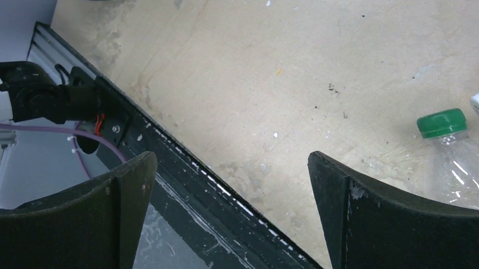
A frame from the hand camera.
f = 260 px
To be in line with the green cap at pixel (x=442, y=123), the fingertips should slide 168 millimetres right.
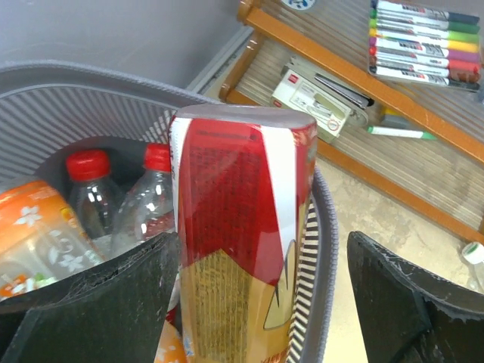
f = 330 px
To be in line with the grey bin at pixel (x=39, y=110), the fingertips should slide 150 millimetres left.
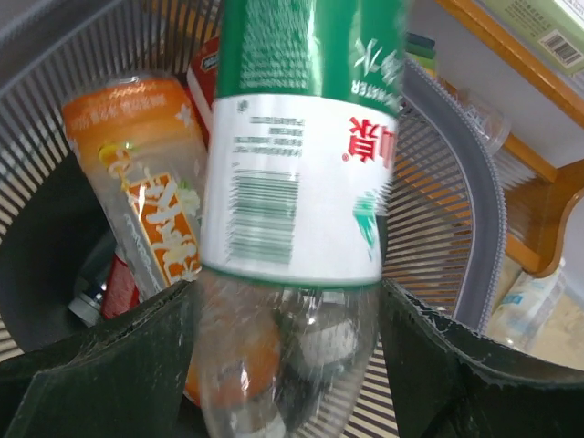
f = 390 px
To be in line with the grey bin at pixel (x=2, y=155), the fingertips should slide 128 millimetres left.
